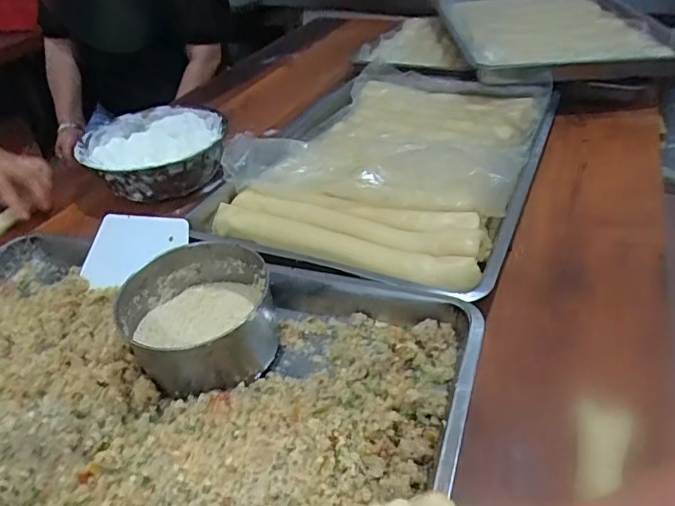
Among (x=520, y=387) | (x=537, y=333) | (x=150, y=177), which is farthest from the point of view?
(x=150, y=177)

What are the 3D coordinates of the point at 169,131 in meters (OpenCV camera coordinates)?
(-0.276, -0.199, 0.851)

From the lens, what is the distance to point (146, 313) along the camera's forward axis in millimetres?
514

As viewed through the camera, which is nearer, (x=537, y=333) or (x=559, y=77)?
(x=537, y=333)

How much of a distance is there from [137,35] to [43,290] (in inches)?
31.08

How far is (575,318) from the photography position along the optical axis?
1.883 feet

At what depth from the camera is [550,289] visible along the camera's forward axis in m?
0.579

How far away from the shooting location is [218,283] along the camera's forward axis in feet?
1.785

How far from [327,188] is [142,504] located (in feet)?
1.447

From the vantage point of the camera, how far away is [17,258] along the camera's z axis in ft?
2.200

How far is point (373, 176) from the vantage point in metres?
0.672

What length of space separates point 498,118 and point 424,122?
179 millimetres

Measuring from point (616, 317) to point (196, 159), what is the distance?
586mm

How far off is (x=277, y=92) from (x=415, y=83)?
38.5 centimetres

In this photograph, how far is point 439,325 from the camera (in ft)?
1.598

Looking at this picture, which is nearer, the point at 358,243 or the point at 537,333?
the point at 537,333

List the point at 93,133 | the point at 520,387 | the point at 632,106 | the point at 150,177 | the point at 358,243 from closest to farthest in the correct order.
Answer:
the point at 520,387 → the point at 358,243 → the point at 150,177 → the point at 93,133 → the point at 632,106

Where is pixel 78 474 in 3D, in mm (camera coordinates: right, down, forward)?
(-202, 173, 407)

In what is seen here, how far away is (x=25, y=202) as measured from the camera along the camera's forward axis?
29.77 inches

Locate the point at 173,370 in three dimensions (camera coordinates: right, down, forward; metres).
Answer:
(-0.142, 0.102, 0.452)

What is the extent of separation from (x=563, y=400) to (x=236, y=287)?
1.120ft

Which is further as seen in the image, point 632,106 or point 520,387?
point 632,106

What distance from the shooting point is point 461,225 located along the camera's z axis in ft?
2.018
